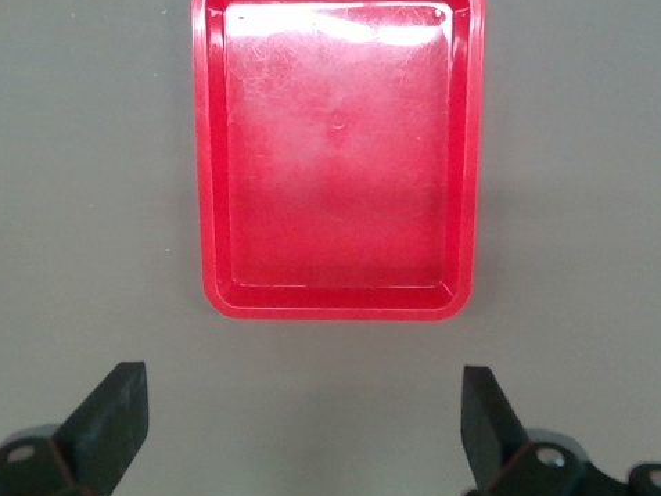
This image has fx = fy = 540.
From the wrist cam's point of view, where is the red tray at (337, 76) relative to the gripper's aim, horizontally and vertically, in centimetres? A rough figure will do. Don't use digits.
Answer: Right by one centimetre and up by twelve centimetres.
